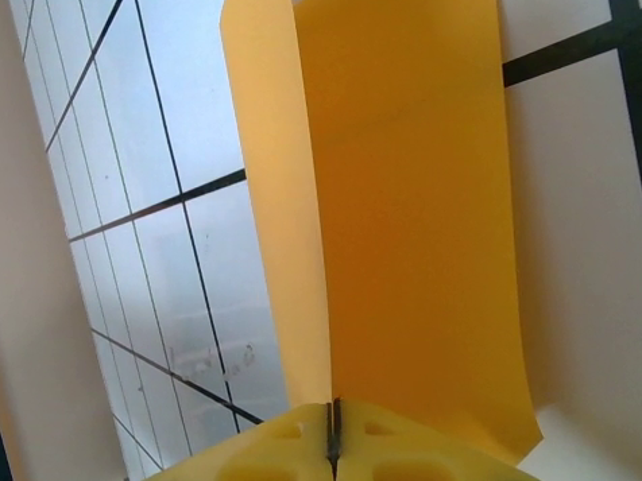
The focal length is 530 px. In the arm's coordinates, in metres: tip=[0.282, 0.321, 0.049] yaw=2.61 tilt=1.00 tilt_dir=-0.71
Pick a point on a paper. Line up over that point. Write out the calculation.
Paper: at (397, 103)
Where the gripper would land: (467, 372)
Offset right in the picture ≈ -0.022 m
Offset up in the picture ≈ 0.053 m
Picture right, in the arm's axes = (cos(yaw), sin(yaw)) = (cos(2.61), sin(2.61)) = (-0.862, 0.507)
Picture up, in the arm's axes = (-sin(yaw), cos(yaw)) = (-0.507, -0.862)
Move = offset right * picture right + offset up * picture up = -0.022 * (-0.862, 0.507) + 0.053 * (-0.507, -0.862) = (-0.008, -0.057) m
Target = tip + move = (0.282, 0.321) + (-0.008, -0.057) = (0.274, 0.264) m
Distance to move = sqrt((-0.008)^2 + (-0.057)^2) = 0.058 m
Already lined up (within 0.02 m)? 0.058 >= 0.02, so no
